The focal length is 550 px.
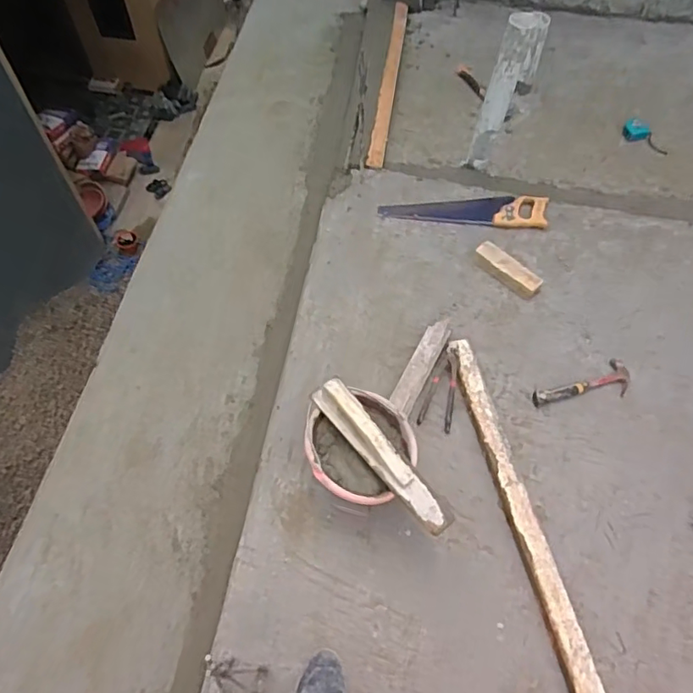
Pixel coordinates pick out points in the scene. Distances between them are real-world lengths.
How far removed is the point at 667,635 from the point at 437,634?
49.7 cm

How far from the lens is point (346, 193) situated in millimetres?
1826

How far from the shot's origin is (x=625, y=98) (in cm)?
226.9

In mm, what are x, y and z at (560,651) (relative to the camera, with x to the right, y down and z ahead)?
(442, 631, 1139)

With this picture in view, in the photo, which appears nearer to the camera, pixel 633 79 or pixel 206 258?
pixel 206 258

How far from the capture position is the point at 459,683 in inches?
44.06

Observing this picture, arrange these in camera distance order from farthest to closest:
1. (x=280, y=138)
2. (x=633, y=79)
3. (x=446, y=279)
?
(x=633, y=79)
(x=280, y=138)
(x=446, y=279)

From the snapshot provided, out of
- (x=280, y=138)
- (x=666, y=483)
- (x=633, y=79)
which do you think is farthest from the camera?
(x=633, y=79)

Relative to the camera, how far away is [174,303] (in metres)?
1.637

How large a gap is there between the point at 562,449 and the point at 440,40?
1880mm

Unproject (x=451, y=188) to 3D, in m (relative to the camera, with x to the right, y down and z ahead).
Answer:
(0.359, -0.538, 1.875)

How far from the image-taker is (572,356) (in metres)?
1.537

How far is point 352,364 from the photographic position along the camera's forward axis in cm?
148.8

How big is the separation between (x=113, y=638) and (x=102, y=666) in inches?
2.10

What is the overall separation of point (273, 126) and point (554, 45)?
136.2 centimetres

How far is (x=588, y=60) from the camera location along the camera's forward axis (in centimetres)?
237.7

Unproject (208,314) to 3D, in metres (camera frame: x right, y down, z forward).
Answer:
(-0.405, -0.093, 1.622)

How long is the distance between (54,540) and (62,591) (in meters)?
0.114

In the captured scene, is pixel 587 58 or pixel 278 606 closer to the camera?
pixel 278 606

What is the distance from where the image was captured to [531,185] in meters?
1.937

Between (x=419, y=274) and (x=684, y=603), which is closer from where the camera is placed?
(x=684, y=603)

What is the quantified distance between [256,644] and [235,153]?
1.481 meters

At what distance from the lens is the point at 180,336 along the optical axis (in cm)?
158.4
